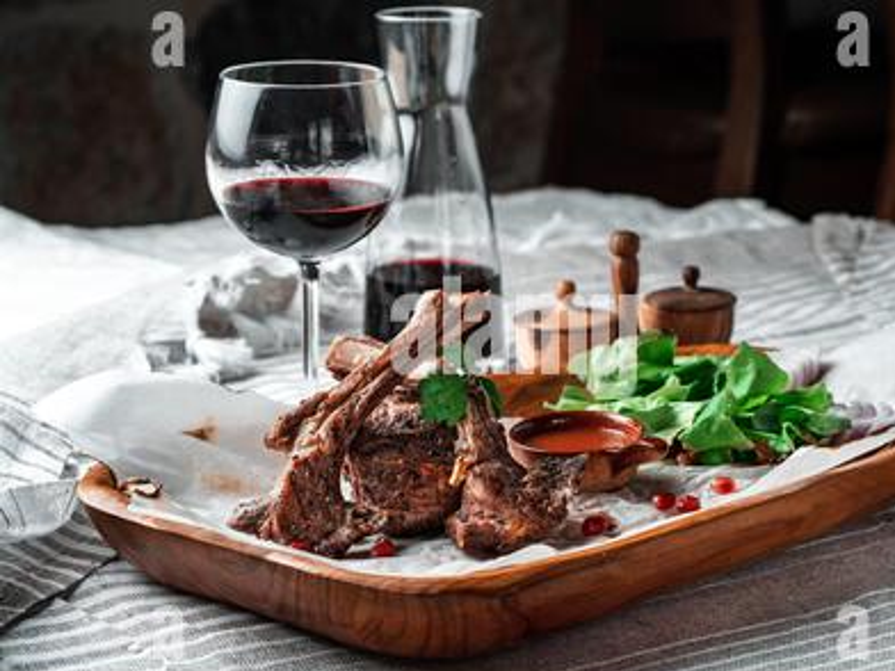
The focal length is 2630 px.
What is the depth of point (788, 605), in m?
1.10
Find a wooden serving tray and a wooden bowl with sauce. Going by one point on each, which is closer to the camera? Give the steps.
Wooden serving tray: at (510, 587), depth ≈ 104.0 cm
Wooden bowl with sauce: at (590, 441), depth ≈ 119.6 cm
Depths: 104.0 < 119.6
Answer: wooden serving tray
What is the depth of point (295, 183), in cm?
121.9
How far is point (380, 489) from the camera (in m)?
1.12
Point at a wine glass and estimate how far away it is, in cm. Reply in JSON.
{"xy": [304, 163], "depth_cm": 121.3}
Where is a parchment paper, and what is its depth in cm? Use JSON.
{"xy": [250, 466], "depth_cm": 118.7}
